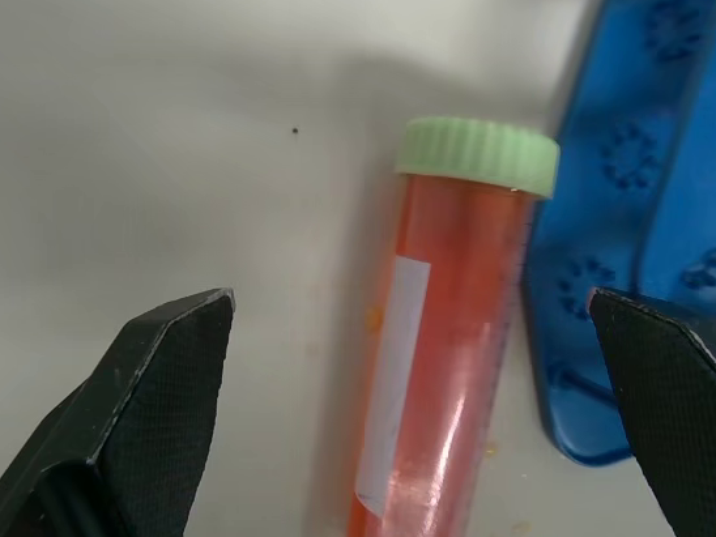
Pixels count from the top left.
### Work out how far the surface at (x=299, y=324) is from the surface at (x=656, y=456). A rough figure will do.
8 cm

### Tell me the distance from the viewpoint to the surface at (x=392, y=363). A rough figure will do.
12 cm

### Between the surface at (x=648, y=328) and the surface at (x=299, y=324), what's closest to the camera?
the surface at (x=648, y=328)

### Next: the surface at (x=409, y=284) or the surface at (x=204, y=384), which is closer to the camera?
the surface at (x=204, y=384)

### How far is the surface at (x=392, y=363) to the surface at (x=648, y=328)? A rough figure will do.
6 cm

